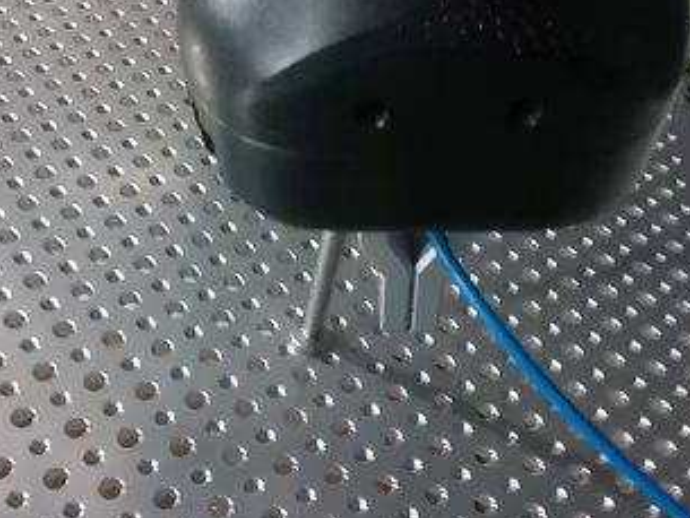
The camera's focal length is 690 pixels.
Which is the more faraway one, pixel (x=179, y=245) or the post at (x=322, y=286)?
pixel (x=179, y=245)
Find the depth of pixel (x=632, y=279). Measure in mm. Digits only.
349
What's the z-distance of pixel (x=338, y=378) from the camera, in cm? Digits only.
29.1
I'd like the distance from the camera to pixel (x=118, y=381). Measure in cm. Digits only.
27.5
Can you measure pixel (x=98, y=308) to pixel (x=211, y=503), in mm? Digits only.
97
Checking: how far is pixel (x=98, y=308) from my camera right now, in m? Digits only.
0.294
